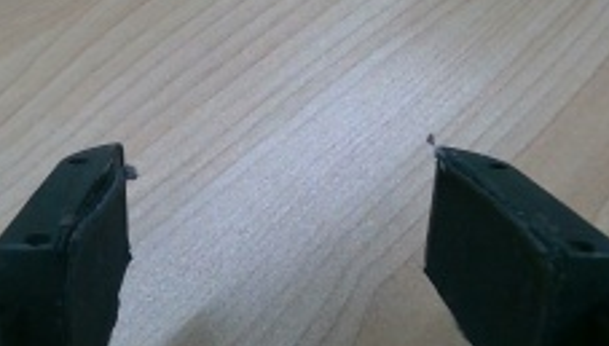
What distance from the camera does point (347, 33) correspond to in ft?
0.539

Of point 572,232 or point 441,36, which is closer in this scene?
point 572,232

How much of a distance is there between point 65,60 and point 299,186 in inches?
3.10

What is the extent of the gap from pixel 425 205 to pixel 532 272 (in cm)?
6.1

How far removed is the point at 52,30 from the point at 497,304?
14.4cm

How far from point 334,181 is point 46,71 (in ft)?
0.287

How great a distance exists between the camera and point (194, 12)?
169mm

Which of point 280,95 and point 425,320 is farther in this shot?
point 280,95

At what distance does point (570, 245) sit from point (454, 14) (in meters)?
0.108

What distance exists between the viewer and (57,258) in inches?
2.58

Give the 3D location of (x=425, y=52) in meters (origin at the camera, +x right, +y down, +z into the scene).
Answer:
(0.031, -0.032, 0.161)

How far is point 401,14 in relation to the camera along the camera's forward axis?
16.8 centimetres

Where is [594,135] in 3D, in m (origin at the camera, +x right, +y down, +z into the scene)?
(0.067, -0.009, 0.147)

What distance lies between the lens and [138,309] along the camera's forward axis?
0.122 meters

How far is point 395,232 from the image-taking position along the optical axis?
5.23 inches

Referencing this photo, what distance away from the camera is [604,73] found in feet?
0.513

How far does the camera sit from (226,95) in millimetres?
153

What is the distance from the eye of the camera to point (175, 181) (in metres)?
0.139

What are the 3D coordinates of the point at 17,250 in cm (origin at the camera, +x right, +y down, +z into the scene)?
(-3.4, 0.9, 6.5)

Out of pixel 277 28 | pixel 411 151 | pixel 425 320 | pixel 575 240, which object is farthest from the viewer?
pixel 277 28

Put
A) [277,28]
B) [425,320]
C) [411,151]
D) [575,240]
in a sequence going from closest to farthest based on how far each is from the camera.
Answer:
[575,240]
[425,320]
[411,151]
[277,28]

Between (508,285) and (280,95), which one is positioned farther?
(280,95)

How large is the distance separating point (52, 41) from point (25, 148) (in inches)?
1.52
